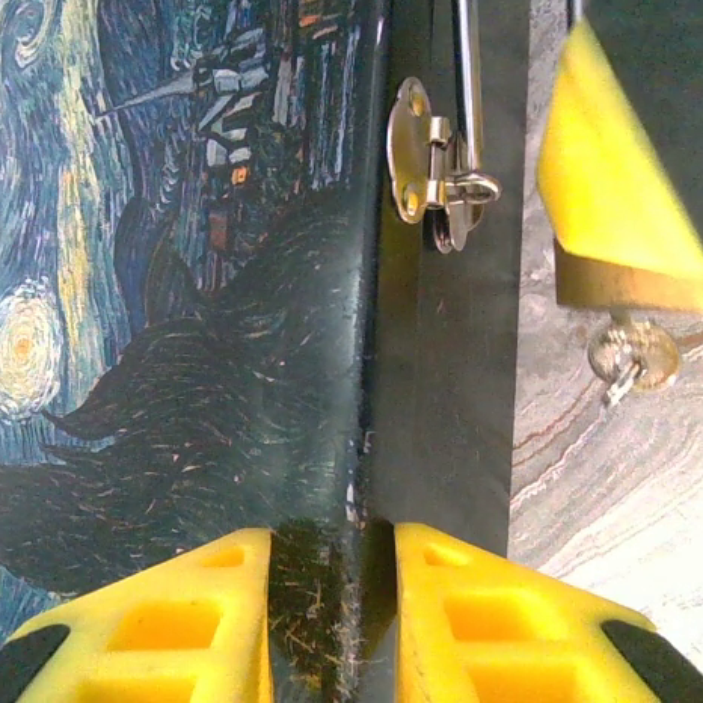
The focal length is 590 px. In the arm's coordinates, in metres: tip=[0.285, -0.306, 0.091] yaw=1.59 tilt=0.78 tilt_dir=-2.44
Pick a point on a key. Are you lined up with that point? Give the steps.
Key: at (634, 355)
Going straight down, the gripper lands at: (332, 564)
Error right in the image ≈ 0.038 m
Error up in the image ≈ 0.038 m
Image right, in the arm's axes = (cos(yaw), sin(yaw)) = (cos(1.59), sin(1.59)) = (-0.019, 1.000)
Image up, in the arm's axes = (-sin(yaw), cos(yaw)) = (-1.000, -0.019)
Move = error right * image right + error up * image up = 0.038 * (-0.019, 1.000) + 0.038 * (-1.000, -0.019) = (-0.039, 0.037) m
Target = tip + move = (0.285, -0.306) + (-0.039, 0.037) = (0.246, -0.269) m
Length of the move = sqrt((-0.039)^2 + 0.037^2) = 0.054 m
Lined up (within 0.02 m)? 0.054 >= 0.02, so no
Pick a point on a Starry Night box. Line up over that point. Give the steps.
Starry Night box: at (106, 326)
Going straight down, the gripper lands at: (332, 564)
Error right in the image ≈ -0.047 m
Error up in the image ≈ 0.042 m
Image right, in the arm's axes = (cos(yaw), sin(yaw)) = (cos(1.59), sin(1.59)) = (-0.019, 1.000)
Image up, in the arm's axes = (-sin(yaw), cos(yaw)) = (-1.000, -0.019)
Move = error right * image right + error up * image up = -0.047 * (-0.019, 1.000) + 0.042 * (-1.000, -0.019) = (-0.041, -0.048) m
Target = tip + move = (0.285, -0.306) + (-0.041, -0.048) = (0.244, -0.354) m
Length of the move = sqrt((-0.041)^2 + (-0.048)^2) = 0.063 m
Lined up already (within 0.02 m)? 0.063 >= 0.02, so no
